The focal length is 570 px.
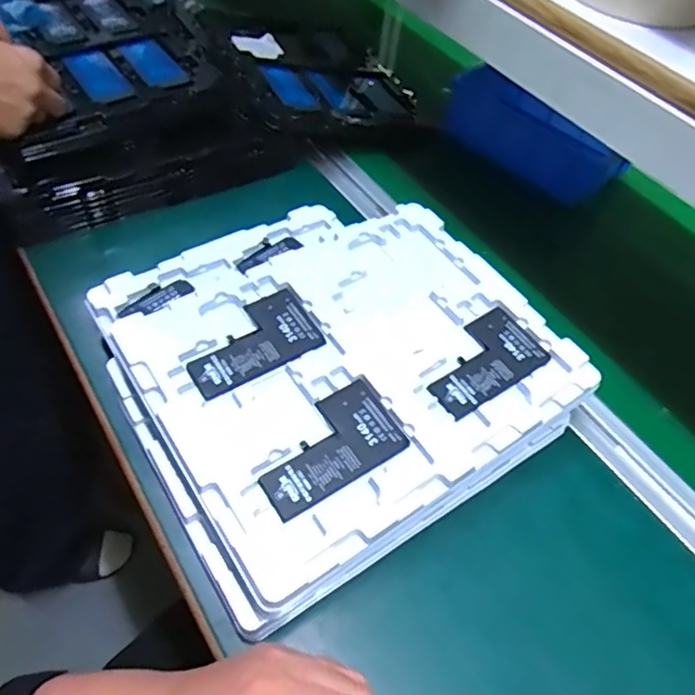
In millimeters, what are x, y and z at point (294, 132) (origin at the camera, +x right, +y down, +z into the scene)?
(-55, -224, 597)

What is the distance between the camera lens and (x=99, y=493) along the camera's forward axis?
1045 mm

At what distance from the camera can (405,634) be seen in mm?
351

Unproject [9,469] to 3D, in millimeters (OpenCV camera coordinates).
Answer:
(-550, 199, 934)

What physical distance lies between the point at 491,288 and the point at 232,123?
29.6 centimetres

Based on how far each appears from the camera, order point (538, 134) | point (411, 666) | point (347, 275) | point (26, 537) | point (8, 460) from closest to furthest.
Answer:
point (411, 666) < point (347, 275) < point (538, 134) < point (8, 460) < point (26, 537)

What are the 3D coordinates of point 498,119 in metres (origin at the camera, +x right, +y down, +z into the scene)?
(0.157, -0.237, 0.597)

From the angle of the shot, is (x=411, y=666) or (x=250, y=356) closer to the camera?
(x=411, y=666)

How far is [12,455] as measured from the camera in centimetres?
92.1

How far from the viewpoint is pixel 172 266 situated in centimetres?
46.5

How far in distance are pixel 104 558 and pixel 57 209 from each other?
0.714 metres

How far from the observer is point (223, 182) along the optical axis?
57.6 centimetres

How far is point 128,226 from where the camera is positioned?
545mm

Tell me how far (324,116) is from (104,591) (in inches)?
34.14

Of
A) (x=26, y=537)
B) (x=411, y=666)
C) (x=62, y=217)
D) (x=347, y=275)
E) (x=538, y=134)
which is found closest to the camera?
(x=411, y=666)

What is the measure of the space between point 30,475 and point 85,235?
23.69 inches

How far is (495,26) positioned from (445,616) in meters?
0.453

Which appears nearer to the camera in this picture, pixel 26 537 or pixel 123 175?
pixel 123 175

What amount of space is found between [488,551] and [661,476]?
15.8 centimetres

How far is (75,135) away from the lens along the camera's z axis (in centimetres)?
52.3

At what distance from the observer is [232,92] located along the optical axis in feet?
1.939

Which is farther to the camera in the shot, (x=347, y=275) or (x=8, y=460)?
(x=8, y=460)

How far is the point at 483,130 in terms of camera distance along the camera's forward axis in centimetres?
60.8
